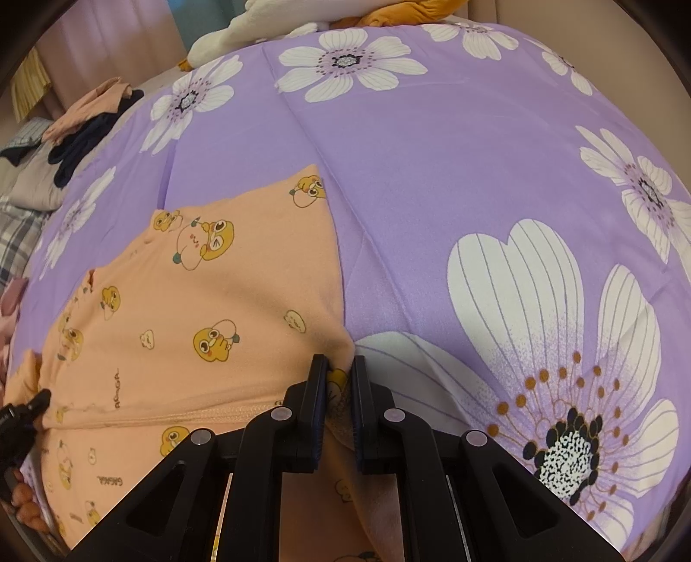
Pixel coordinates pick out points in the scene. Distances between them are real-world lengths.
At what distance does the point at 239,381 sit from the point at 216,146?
268 mm

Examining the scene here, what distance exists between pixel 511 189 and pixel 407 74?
0.268 m

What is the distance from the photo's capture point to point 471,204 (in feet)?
0.481

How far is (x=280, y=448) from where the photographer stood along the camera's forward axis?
0.066m

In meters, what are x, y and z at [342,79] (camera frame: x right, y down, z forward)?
(-0.003, -0.297, 0.277)

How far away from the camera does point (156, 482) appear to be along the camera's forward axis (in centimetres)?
4.3

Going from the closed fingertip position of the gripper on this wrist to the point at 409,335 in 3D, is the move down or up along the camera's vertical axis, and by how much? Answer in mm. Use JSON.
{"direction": "up", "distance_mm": 19}

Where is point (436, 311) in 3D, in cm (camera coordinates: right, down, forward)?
(4.2, 0.7, 11.8)

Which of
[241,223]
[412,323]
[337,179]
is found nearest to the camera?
[412,323]

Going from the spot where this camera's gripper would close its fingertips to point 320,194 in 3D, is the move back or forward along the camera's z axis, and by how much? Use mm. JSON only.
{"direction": "forward", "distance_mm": 27}

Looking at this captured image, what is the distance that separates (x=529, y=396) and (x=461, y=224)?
0.328 feet

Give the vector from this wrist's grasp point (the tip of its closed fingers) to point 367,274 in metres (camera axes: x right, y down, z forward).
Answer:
(0.010, -0.048, 0.003)

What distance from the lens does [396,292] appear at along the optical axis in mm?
125

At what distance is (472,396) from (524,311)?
0.051m

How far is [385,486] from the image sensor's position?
0.084m

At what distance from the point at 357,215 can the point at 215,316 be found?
0.099 meters

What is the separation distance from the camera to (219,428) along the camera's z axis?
0.340ft

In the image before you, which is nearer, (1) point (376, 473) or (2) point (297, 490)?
(1) point (376, 473)

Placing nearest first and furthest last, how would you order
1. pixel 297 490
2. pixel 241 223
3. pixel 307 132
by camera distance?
1. pixel 297 490
2. pixel 241 223
3. pixel 307 132

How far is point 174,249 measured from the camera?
0.154 meters

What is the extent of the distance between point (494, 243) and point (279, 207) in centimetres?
12.8

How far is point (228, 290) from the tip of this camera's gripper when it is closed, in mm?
75

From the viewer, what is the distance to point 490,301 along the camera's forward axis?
11.6 cm

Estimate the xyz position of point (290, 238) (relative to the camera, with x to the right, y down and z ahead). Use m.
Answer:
(-0.030, -0.032, 0.143)

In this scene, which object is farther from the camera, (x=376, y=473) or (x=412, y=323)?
(x=412, y=323)

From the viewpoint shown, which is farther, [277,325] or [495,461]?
[277,325]

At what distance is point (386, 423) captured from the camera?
0.072 meters
